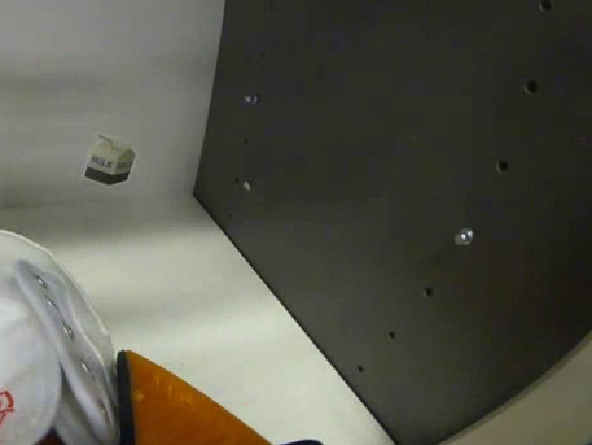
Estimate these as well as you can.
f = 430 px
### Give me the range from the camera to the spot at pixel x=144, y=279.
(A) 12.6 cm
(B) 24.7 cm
B

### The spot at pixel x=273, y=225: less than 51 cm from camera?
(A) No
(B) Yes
B

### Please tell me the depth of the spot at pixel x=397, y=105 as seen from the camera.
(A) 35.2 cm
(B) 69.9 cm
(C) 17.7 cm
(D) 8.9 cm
C

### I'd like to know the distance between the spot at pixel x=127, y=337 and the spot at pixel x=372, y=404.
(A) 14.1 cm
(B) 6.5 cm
A

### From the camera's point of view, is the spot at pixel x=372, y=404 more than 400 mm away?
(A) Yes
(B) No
B

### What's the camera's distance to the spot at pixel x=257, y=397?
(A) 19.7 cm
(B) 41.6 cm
A

